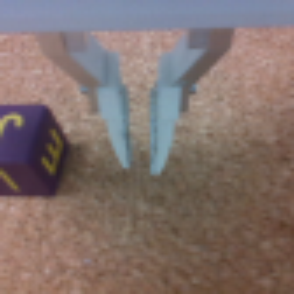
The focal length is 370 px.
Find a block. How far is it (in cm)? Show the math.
Position in the image: (33, 148)
Opposite edges: (35, 106), (35, 194)
Size in pixels = 194 - 106 = 88 px
Real size: about 4.5 cm
Distance = focal length * real size / size in pixels = 370 * 4.5 / 88 = 18.9 cm
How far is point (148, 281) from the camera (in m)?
0.165
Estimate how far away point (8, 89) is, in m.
0.251
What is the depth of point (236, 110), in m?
0.214
